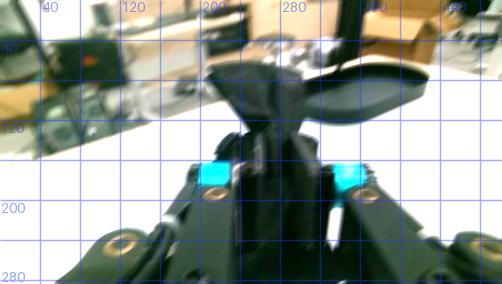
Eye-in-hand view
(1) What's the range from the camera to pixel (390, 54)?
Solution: Somewhere near 1.897 m.
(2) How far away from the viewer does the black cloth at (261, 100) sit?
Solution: Its depth is about 0.114 m.
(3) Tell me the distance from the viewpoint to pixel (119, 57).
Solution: Maybe 2.390 m.
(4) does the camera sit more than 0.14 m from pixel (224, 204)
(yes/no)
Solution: No.
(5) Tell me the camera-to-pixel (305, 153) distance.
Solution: I'd say 0.092 m.
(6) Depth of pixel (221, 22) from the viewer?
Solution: Maybe 1.561 m.
